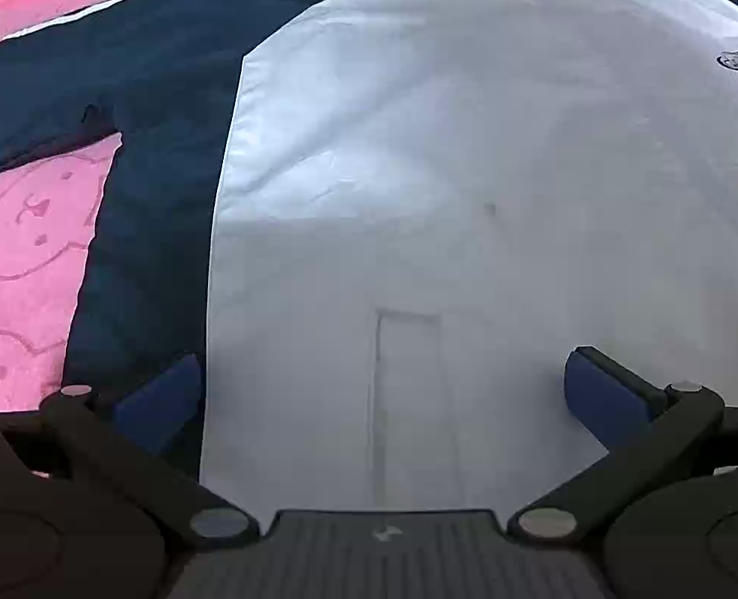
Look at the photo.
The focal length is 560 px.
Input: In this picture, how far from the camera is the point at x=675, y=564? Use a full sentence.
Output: From the viewpoint of this photo, the point at x=675, y=564 is 50 mm away.
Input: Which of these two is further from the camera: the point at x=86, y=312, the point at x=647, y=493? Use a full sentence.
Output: Between the point at x=647, y=493 and the point at x=86, y=312, the one that lies farther from the camera is the point at x=86, y=312.
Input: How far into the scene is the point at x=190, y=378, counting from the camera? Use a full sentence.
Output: Seen from the camera, the point at x=190, y=378 lies at a depth of 131 mm.
